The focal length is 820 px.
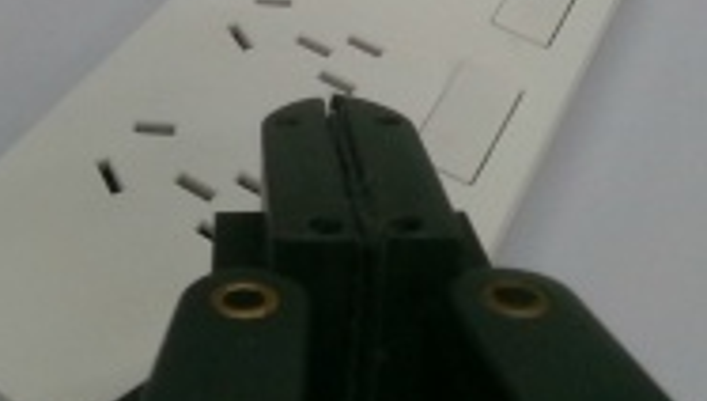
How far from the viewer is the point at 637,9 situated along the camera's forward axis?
236 mm

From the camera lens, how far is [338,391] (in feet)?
0.273

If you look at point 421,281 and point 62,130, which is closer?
point 421,281

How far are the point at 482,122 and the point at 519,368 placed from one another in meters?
0.106

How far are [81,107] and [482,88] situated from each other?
0.082 meters

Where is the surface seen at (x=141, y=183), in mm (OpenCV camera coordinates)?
(-39, -3, 148)

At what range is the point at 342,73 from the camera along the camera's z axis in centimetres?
17.1

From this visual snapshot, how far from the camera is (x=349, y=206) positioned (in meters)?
0.086

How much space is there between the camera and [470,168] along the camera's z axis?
0.531ft

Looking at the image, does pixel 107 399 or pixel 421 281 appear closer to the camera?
pixel 421 281

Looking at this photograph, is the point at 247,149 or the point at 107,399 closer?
the point at 107,399

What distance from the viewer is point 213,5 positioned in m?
0.177

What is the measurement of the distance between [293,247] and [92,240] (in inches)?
2.83

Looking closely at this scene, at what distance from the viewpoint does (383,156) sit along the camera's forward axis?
93 mm

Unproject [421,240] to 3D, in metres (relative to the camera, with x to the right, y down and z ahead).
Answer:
(0.006, 0.004, 0.080)

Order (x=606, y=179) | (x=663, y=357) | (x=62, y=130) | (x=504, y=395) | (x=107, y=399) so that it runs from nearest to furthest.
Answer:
(x=504, y=395), (x=107, y=399), (x=62, y=130), (x=663, y=357), (x=606, y=179)

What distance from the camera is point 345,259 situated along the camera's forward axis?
81 millimetres

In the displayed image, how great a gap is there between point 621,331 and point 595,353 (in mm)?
113

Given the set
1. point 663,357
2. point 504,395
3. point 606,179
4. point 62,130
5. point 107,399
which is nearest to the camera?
point 504,395

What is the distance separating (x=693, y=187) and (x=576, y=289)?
4.5 centimetres

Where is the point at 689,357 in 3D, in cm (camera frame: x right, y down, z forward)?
(6.6, 3.1, 17.6)

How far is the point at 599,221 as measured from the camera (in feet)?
0.630

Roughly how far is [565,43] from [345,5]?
0.161 ft
